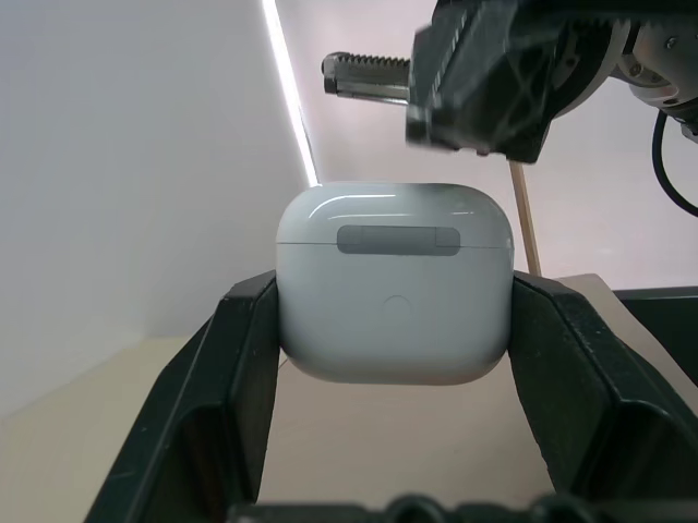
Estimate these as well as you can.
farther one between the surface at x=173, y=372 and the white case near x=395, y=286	the white case near x=395, y=286
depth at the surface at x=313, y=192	9 centimetres
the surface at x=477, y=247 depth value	9 centimetres
